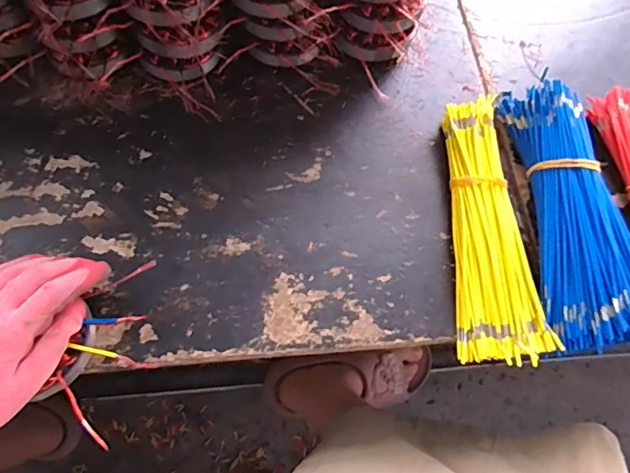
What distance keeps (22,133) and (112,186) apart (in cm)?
11.3

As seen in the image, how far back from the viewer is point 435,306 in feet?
1.438

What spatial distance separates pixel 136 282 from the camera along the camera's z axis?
0.409m

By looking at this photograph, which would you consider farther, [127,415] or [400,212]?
[127,415]

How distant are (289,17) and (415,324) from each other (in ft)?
0.973

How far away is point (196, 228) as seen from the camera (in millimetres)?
440

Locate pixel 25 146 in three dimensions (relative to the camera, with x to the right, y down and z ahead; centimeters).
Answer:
(-28.1, -8.7, 45.7)

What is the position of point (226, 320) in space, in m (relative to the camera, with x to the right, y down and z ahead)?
(-0.074, 0.069, 0.410)

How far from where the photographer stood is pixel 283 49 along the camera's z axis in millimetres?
494

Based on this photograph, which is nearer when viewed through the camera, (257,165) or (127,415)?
(257,165)

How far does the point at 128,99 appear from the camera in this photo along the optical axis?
19.22 inches

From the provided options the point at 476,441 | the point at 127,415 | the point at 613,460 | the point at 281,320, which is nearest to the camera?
the point at 281,320

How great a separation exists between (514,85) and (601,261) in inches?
8.21

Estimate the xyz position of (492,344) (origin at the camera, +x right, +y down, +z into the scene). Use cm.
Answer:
(13.9, 8.5, 41.5)

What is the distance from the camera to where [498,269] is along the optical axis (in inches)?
17.16

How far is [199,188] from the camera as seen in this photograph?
1.497 ft

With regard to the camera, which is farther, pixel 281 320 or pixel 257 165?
pixel 257 165

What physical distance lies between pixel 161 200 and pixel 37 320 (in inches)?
6.34

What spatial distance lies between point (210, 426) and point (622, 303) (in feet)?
2.312

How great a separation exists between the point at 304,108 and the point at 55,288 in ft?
0.962

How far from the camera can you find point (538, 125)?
478mm

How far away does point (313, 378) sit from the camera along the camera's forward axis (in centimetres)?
75.0

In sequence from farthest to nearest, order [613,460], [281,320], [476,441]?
[476,441]
[613,460]
[281,320]
